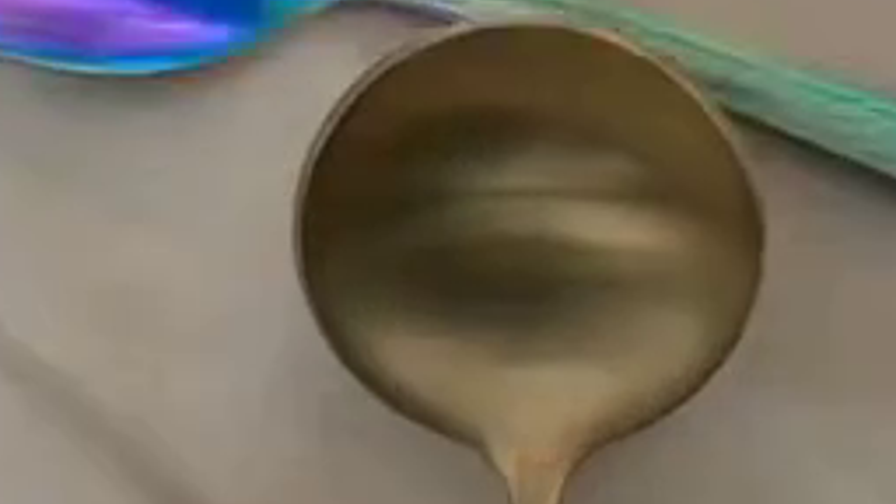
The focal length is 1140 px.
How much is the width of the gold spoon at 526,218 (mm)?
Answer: 38 mm.
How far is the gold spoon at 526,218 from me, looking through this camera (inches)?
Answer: 4.0 in.
